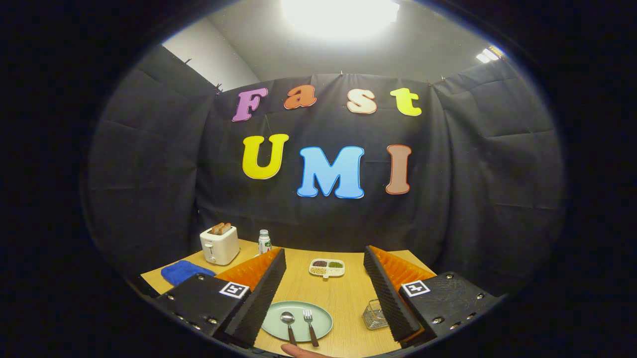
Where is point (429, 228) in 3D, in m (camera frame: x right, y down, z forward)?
(0.618, 0.284, 0.763)

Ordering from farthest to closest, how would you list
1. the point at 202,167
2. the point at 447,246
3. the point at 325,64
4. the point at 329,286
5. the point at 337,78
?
the point at 325,64, the point at 202,167, the point at 337,78, the point at 447,246, the point at 329,286

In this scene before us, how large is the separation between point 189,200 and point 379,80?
170.5cm

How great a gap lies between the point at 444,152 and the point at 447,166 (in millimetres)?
97

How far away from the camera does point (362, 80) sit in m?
0.86

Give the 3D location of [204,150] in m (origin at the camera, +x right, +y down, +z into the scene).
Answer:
(-0.905, -0.309, 0.987)

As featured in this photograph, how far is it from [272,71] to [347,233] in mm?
2637

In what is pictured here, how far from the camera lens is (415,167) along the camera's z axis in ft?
2.59

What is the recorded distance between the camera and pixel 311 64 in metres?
1.65

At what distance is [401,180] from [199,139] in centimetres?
148.0

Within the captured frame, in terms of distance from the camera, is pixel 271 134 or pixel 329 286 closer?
pixel 329 286

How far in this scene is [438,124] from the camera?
2.494ft

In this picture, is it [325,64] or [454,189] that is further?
[325,64]

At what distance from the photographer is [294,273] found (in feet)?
1.96

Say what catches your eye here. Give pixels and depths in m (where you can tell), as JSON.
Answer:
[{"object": "white toaster", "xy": [219, 245], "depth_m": 0.537}, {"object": "pale green plate", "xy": [297, 320]}, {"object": "green label", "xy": [264, 241], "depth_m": 0.632}, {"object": "wooden desk", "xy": [343, 293], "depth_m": 0.459}, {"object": "wire cutlery holder", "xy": [374, 314]}, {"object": "folded blue cloth", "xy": [183, 271]}]

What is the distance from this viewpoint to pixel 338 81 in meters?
0.89

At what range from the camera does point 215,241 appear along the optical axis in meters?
0.53

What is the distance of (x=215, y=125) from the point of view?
988mm
